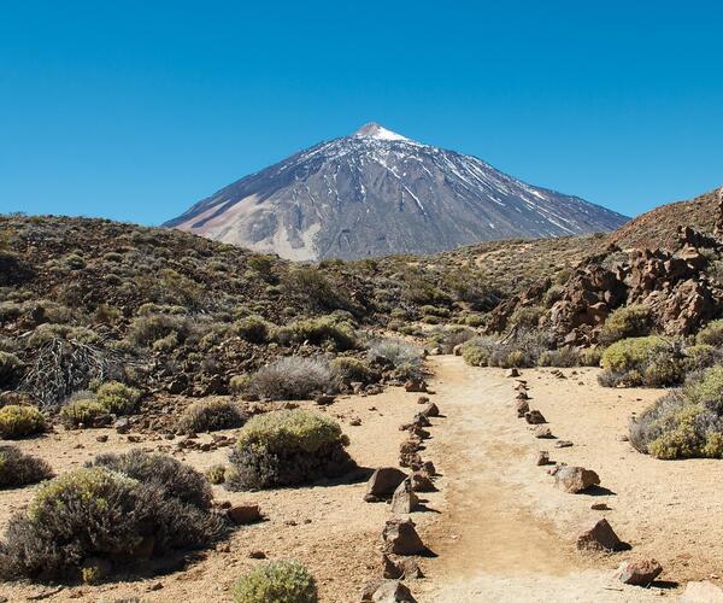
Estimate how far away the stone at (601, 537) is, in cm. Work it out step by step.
Edge pixels: (576, 542), (621, 542)
Actual size ≈ 38.7 cm
Size in the image = 621 − 576 = 45 px
Focal length ≈ 610 px
Depth = focal length × actual size ÷ size in the image = 610 × 38.7 ÷ 45 = 524.6 cm
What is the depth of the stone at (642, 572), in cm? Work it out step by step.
Edge pixels: (616, 571), (662, 571)
Actual size ≈ 33.2 cm
Size in the image = 662 − 616 = 46 px
Depth = focal length × actual size ÷ size in the image = 610 × 33.2 ÷ 46 = 440.3 cm
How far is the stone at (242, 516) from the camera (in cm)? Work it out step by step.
Edge pixels: (227, 517), (261, 511)
Actual size ≈ 35.7 cm
Size in the image = √((261 − 227)² + (517 − 511)²) = 35 px
Depth = focal length × actual size ÷ size in the image = 610 × 35.7 ÷ 35 = 622.2 cm
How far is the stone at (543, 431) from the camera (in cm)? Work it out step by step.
Edge pixels: (532, 432), (552, 432)
Actual size ≈ 30.0 cm
Size in the image = 552 − 532 = 20 px
Depth = focal length × actual size ÷ size in the image = 610 × 30.0 ÷ 20 = 915.0 cm
